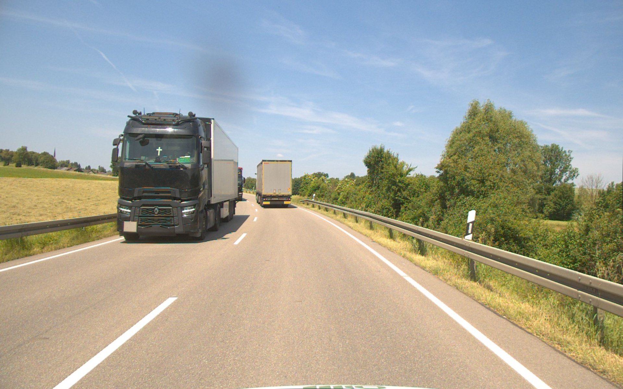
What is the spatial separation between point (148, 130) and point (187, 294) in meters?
10.2

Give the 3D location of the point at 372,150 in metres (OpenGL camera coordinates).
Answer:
(4.50, 3.12, -42.15)

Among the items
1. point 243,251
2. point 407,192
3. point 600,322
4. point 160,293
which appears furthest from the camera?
point 407,192

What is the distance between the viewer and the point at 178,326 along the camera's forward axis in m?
6.06

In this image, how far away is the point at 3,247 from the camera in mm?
11945

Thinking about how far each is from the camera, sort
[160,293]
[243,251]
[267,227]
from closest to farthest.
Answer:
[160,293], [243,251], [267,227]

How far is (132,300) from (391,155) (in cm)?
3530

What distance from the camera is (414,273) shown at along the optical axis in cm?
1012

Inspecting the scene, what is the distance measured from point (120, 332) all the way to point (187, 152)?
13479 millimetres

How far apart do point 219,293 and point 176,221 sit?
362 inches

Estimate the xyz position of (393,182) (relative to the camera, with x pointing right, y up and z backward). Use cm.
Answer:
(548, 63, -3757)

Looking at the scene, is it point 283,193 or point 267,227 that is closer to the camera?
point 267,227

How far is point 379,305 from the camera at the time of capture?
715cm

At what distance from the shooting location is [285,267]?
10.9 meters

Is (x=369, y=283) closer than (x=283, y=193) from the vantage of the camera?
Yes

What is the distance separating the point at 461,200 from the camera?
24008 millimetres

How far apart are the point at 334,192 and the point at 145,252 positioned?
153 ft

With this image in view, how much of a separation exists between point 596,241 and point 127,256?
10.9 m

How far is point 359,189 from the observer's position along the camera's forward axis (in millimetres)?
49377

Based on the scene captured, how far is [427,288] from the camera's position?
849 cm

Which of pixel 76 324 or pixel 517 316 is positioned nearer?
pixel 76 324

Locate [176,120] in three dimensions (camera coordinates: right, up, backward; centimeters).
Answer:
(-463, 224, -1733)

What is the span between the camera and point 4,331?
225 inches
